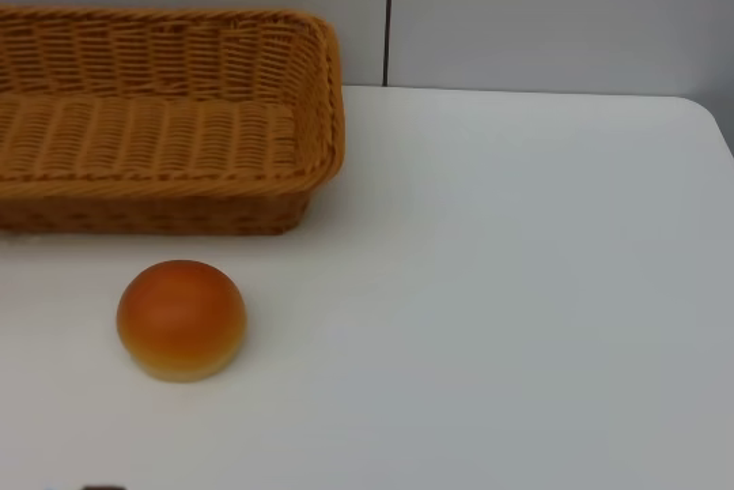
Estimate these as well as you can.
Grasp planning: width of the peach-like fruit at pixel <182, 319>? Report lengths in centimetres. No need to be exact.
7 centimetres wide.
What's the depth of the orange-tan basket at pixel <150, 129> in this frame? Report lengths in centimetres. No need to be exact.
Its depth is about 59 centimetres.
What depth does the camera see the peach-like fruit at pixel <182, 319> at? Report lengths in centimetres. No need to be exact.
Roughly 42 centimetres from the viewpoint.
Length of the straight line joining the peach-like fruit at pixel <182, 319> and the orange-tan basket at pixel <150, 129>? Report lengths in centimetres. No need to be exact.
Around 23 centimetres.
